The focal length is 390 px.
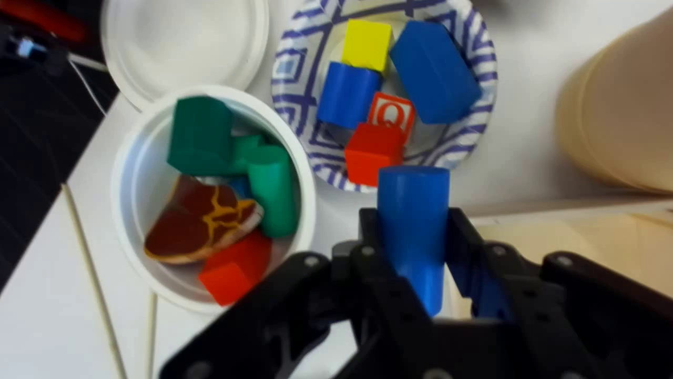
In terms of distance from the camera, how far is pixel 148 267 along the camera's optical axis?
0.277 m

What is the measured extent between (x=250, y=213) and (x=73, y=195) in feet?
0.683

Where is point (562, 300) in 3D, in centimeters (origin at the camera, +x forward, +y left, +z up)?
(11.5, -6.6, -3.3)

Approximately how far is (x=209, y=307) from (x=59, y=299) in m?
0.221

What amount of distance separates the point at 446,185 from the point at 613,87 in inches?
4.62

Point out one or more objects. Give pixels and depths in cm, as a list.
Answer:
- patterned bowl (286, 99): 27.3 cm
- white bowl (124, 174): 28.2 cm

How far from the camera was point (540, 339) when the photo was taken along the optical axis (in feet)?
0.262

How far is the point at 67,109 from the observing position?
1176mm

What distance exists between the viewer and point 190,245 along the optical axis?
0.874 feet

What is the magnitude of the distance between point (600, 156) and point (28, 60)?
37.6cm

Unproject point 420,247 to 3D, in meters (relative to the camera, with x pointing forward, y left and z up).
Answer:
(0.149, -0.031, -0.021)

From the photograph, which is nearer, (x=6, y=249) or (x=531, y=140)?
(x=531, y=140)

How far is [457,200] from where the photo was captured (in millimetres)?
285

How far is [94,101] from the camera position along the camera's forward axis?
1.153 m

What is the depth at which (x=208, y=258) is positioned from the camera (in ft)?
0.856

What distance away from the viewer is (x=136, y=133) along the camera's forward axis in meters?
0.273

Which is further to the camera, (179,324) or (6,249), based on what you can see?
(6,249)

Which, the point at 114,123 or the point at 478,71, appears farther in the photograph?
the point at 114,123
